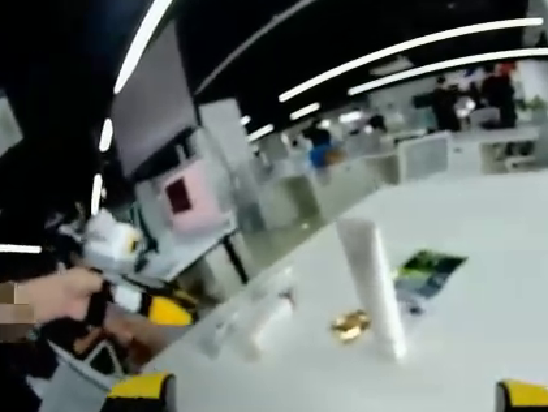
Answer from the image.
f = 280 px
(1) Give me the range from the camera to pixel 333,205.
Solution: 313 centimetres
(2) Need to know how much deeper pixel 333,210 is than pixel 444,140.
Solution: 152 centimetres
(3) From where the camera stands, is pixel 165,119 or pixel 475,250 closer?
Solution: Pixel 475,250
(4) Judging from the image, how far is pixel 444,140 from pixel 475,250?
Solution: 155 centimetres
